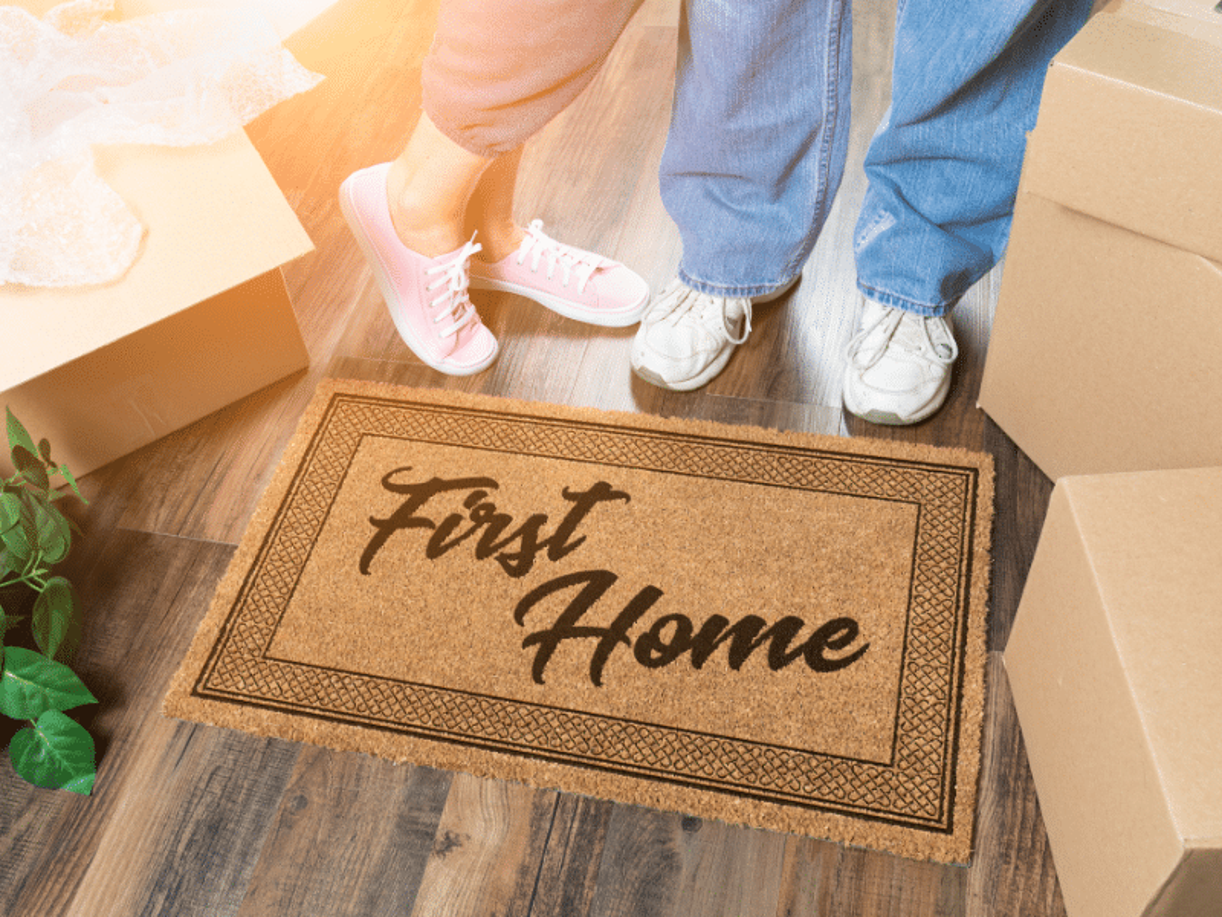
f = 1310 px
Q: What is the Euclidean distance between the pink sneaker at pixel column 417, row 281 and the white sneaker at pixel column 691, row 335, in feet? A rough figure will do.
A: The distance is about 1 foot.
Q: What's the distance between the surface at column 6, row 153 and the surface at column 625, row 463, in feet? A rough figure will do.
A: Looks like 2 feet.
Q: Give me the depth of the coir doormat at pixel column 617, row 609. (in feet) A rough figure will do.
A: It's 4 feet away.
Q: The surface at column 6, row 153 is how far from the camera, in feet? A rough figure will do.
A: Approximately 4 feet.
Q: Between the surface at column 1138, row 392 and the surface at column 810, row 416, how far is it, in feet? A rough figure will do.
A: Roughly 1 foot in a straight line.
Q: How far away from the viewer does the pink sneaker at pixel column 417, row 281 sit, in feet? A rough figure will do.
A: Looks like 5 feet.
Q: Which is nearer to us in this shot, the surface at column 1138, row 392 or the surface at column 625, row 463?
A: That's the surface at column 1138, row 392.
